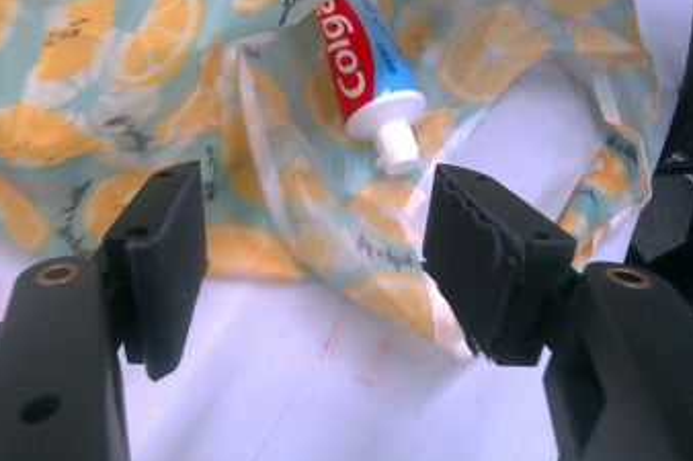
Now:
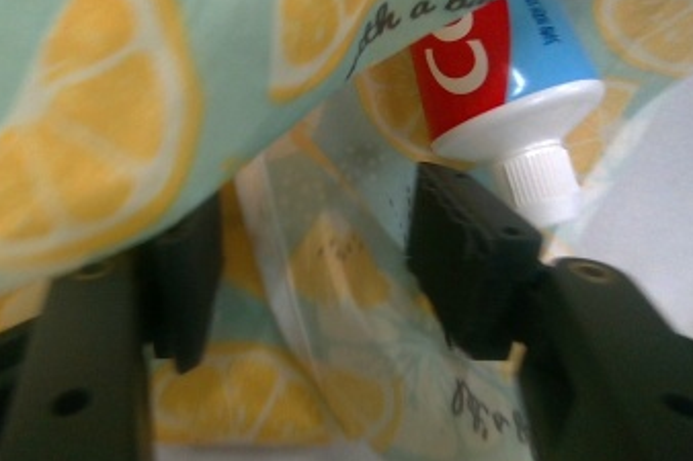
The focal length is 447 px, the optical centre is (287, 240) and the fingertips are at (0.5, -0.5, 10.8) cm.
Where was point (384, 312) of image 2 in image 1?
[326, 206]
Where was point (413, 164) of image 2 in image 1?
[339, 145]
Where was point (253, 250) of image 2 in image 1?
[258, 176]
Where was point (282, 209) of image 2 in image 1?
[275, 156]
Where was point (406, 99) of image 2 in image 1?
[335, 107]
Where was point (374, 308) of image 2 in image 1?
[321, 205]
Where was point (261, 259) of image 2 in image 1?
[262, 181]
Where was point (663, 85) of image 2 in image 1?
[473, 108]
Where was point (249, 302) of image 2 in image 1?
[254, 204]
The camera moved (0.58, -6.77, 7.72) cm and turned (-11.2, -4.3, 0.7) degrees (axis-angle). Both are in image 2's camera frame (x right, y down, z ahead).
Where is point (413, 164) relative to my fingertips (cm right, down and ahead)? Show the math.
Same point in image 1: (339, 145)
Lens distortion: small
Without the rotation = (339, 145) rotated by (11.2, 4.3, -0.7) degrees = (376, 46)
Parallax in y = 46 − 164 = -118 px
Pixels from centre = 46 − 240 = -194 px
Depth = (focal length × move down − pixels from centre × move ahead) / parallax = (447 × (-6.77) − (-194) × 7.72) / (-118) = (-3026.19 − (-1497.68)) / (-118) = -1528.51 / (-118) = 13.0 cm
Right of the camera = (x − centre x) × depth / focal length = (413 − 287) × 13.0 / 447 = 3.7 cm
Down from the camera = (y − centre y) × depth / focal length = (164 − 240) × 13.0 / 447 = -2.2 cm
Offset = (right, down, depth) − fingertips = (3.7, -2.2, 13.0) − (0.5, -0.5, 10.8) = (3.2, -1.7, 2.2) cm
Between the fingers? no
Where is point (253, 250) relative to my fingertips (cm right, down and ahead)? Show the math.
Same point in image 1: (258, 176)
Lens distortion: small
Without the rotation = (258, 176) rotated by (11.2, 4.3, -0.7) degrees = (290, 83)
Parallax in y = 83 − 250 = -167 px
Pixels from centre = 83 − 240 = -157 px
Depth = (focal length × move down − pixels from centre × move ahead) / parallax = (447 × (-6.77) − (-157) × 7.72) / (-167) = (-3026.19 − (-1212.04)) / (-167) = -1814.15 / (-167) = 10.9 cm
Right of the camera = (x − centre x) × depth / focal length = (253 − 287) × 10.9 / 447 = -0.8 cm
Down from the camera = (y − centre y) × depth / focal length = (250 − 240) × 10.9 / 447 = 0.2 cm
Offset = (right, down, depth) − fingertips = (-0.8, 0.2, 10.9) − (0.5, -0.5, 10.8) = (-1.3, 0.7, 0.1) cm
Between the fingers? yes
